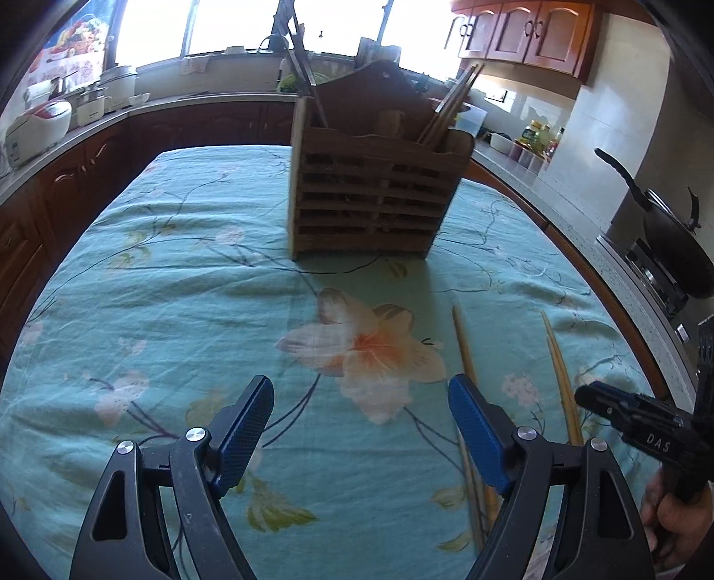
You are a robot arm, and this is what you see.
The distance from the camera to the spot at pixel (x=143, y=241) is 21.2 cm.
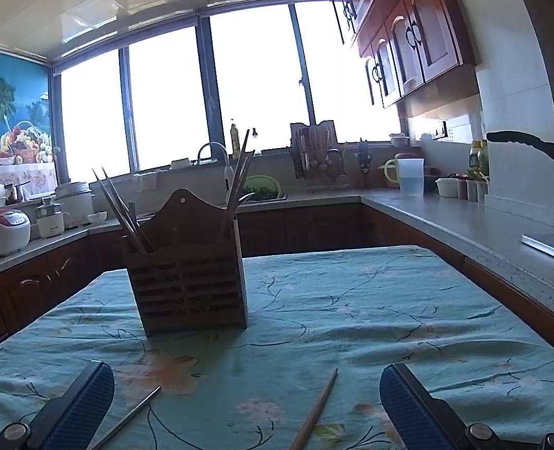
The distance from the camera to the spot at pixel (x=382, y=137) is 211.8 cm.
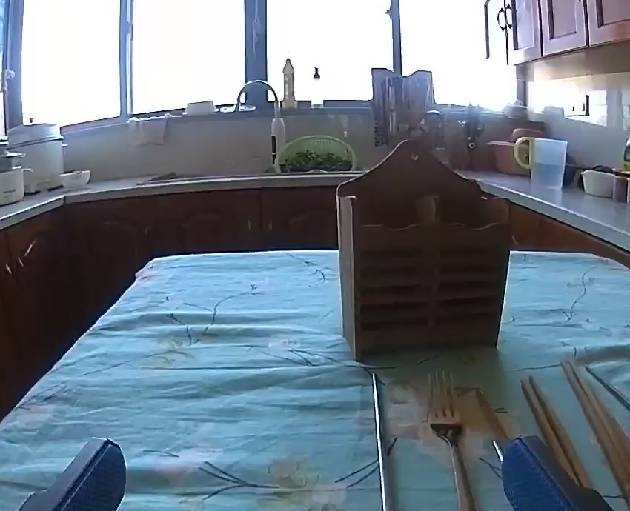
The distance from the camera to the spot at pixel (x=87, y=53) is 190.8 cm.
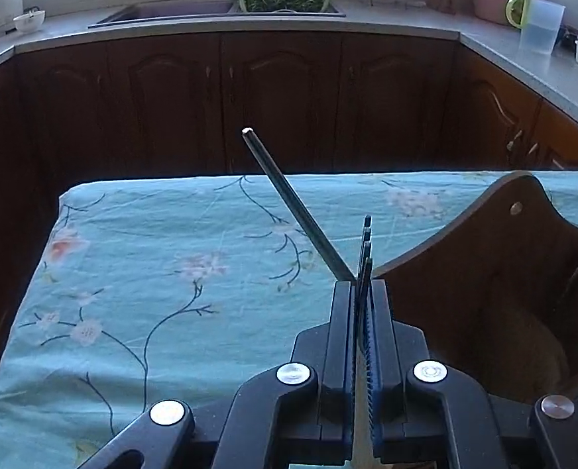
The distance from the camera to the spot at pixel (x=563, y=178) is 48.1 cm.
